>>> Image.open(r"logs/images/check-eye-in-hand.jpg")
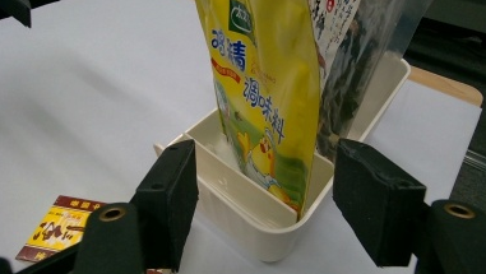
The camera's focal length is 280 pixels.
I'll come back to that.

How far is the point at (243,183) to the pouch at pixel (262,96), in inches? 3.4 inches.
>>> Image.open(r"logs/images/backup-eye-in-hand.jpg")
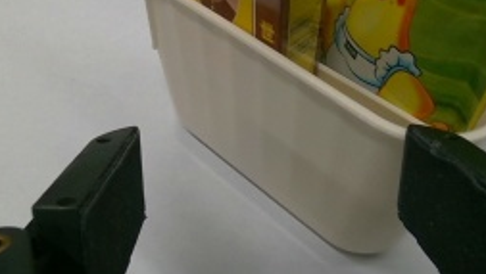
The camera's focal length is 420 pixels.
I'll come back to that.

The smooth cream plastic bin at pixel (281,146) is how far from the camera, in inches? 6.0 inches.
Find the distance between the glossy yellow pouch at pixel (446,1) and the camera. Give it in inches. 4.5 inches.
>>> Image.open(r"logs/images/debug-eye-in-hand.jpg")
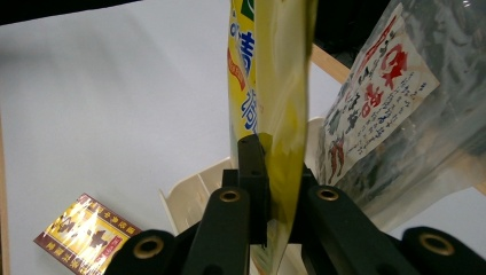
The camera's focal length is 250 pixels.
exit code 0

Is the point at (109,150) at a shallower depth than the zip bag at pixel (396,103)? No.
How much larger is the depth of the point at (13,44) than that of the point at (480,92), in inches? 14.4 inches.
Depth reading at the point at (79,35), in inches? 19.8 inches.
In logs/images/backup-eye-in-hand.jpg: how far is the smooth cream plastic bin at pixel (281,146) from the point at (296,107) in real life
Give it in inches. 1.0 inches.
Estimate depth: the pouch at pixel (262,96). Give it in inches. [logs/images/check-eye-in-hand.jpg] 7.2 inches.
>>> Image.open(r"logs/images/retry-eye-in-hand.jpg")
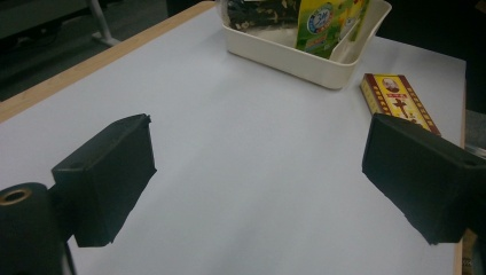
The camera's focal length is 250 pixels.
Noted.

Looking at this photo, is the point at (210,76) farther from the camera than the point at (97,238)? Yes.
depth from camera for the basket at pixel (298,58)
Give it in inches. 14.3 inches.
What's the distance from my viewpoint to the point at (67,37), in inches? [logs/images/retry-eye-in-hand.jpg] 69.4 inches.
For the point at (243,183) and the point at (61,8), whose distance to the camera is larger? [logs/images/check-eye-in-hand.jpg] The point at (61,8).
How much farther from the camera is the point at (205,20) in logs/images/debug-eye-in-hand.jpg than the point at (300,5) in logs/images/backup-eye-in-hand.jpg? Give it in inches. 17.2 inches.
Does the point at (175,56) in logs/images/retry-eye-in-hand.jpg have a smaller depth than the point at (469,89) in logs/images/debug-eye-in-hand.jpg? No.
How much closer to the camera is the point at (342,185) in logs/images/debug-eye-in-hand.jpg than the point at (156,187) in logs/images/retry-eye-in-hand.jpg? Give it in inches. 2.9 inches.
